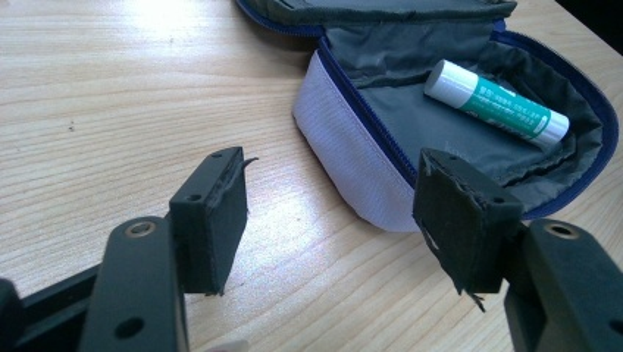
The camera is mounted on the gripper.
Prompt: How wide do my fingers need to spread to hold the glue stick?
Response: 0.9 inches.

